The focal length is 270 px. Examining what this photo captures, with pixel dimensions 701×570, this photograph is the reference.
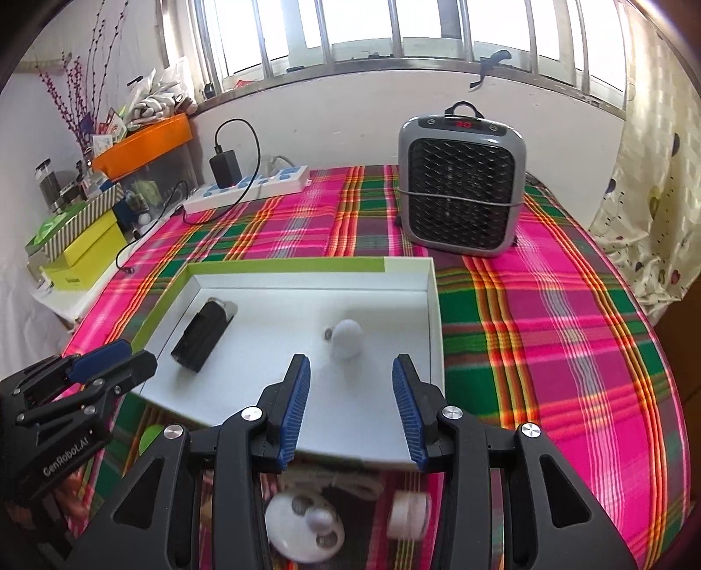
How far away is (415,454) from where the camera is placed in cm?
7.3

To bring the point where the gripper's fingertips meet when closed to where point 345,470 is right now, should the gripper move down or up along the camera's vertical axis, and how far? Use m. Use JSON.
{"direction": "down", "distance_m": 0.061}

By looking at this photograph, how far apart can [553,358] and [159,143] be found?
2.327 ft

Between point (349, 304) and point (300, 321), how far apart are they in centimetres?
4.3

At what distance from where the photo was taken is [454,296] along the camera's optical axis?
0.214 meters

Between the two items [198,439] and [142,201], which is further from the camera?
[142,201]

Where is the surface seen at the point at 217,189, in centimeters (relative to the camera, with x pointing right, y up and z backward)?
(-25.2, 20.2, -44.9)

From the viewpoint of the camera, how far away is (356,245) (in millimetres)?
284

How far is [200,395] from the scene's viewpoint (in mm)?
174

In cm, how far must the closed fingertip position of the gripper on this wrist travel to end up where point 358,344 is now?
5.6

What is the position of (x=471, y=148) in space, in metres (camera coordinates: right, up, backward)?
(0.097, 0.115, -0.175)

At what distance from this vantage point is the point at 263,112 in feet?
1.545

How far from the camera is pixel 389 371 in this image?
173 mm

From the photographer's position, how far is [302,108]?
1.502ft

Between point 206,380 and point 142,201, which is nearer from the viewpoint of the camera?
point 206,380

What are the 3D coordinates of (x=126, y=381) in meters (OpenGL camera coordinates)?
(-0.126, -0.050, -0.109)

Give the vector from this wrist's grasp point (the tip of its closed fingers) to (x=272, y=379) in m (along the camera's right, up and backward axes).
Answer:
(-0.055, -0.024, -0.051)

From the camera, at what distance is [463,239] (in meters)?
0.229

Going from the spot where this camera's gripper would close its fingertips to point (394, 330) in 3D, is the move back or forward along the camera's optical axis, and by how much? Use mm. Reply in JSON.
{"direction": "forward", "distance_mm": 67}

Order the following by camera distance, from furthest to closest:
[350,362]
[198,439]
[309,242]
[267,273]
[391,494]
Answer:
[309,242], [267,273], [350,362], [391,494], [198,439]

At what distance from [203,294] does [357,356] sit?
0.179m

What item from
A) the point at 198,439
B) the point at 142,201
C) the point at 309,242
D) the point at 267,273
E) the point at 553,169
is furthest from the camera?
the point at 142,201

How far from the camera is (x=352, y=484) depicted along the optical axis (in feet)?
0.398

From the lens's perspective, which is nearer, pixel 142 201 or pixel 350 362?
pixel 350 362

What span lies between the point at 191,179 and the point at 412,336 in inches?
26.10

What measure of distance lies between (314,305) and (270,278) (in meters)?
0.050

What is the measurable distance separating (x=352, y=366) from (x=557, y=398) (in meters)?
0.150
